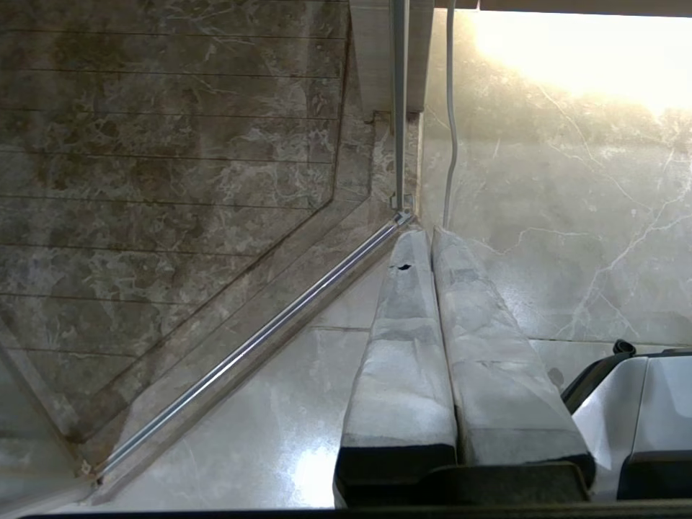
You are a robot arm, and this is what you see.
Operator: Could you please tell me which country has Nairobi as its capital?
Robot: Kenya.
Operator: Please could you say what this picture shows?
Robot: It shows two pale, wrapped gripper fingers pointing towards a tiled corner where a diagonal metal rail borders a brown grooved floor.
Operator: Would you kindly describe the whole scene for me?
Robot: The photo looks down at a tiled corner, with a brown, marble-patterned grooved floor on the left and pale, glossy tiles below and to the right. A shiny metal rail runs diagonally along a raised edge, meeting an upright metal strip near the top. Two pale, wrapped gripper fingers reach in from the bottom, and a grey cable hangs against the brightly lit wall on the right.
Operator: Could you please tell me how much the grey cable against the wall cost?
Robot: Sorry, the photo can't show its price.
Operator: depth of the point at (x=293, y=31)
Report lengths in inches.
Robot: 32.2 inches.
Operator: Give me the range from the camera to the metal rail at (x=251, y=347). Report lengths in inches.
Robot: 25.8 inches.
